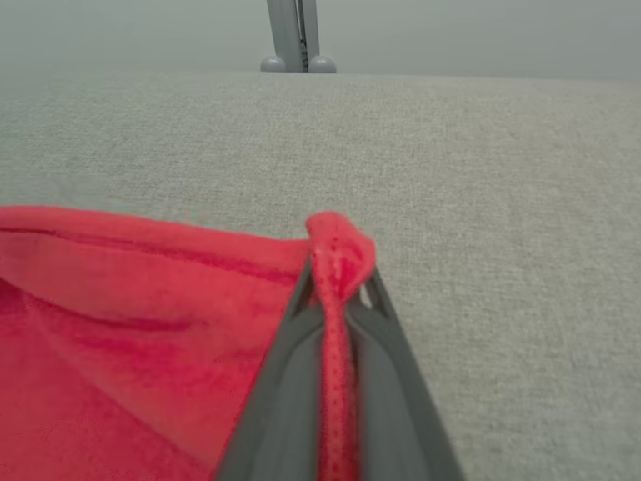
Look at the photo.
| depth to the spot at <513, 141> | 21.9 centimeters |
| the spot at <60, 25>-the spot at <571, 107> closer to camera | the spot at <571, 107> |
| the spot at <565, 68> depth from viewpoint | 50.9 centimeters |
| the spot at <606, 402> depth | 12.4 centimeters |
